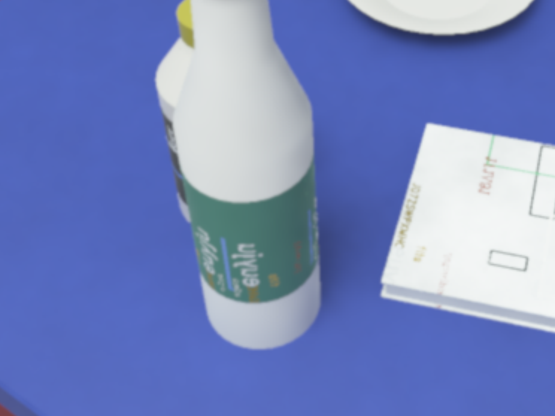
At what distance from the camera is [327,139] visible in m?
0.62

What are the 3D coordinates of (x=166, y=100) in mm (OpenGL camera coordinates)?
(-56, 54, -517)

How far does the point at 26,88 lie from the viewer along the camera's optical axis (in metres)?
0.67

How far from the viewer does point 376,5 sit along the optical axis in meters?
0.69

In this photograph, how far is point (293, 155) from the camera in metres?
0.43

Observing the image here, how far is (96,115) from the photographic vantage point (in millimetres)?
649

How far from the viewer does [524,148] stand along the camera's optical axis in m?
0.59

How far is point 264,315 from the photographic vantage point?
508 millimetres

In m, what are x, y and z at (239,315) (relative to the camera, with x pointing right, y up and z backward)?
(-0.018, -0.052, -0.511)

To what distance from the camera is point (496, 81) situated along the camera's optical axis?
64.9cm
